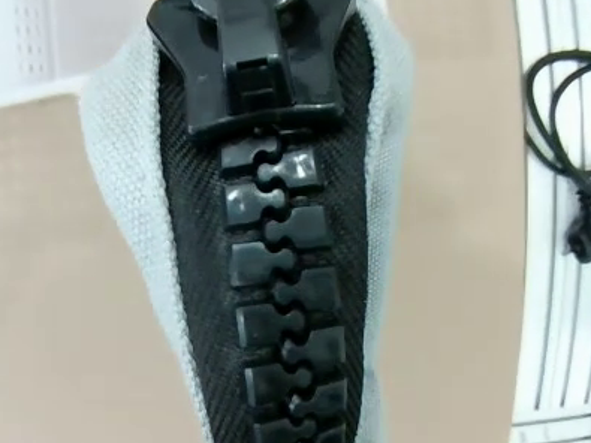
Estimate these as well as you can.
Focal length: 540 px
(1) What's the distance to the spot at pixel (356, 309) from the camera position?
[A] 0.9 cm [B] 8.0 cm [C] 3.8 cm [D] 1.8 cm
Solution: B
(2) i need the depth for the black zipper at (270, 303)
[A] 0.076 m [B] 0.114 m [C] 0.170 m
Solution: A
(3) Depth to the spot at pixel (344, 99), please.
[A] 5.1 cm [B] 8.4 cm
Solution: B
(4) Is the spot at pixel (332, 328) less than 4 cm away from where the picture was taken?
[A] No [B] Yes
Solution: A
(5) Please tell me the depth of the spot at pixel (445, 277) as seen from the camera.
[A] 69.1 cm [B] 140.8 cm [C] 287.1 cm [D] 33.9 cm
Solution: D
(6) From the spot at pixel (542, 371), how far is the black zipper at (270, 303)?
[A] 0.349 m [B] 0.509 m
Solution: B
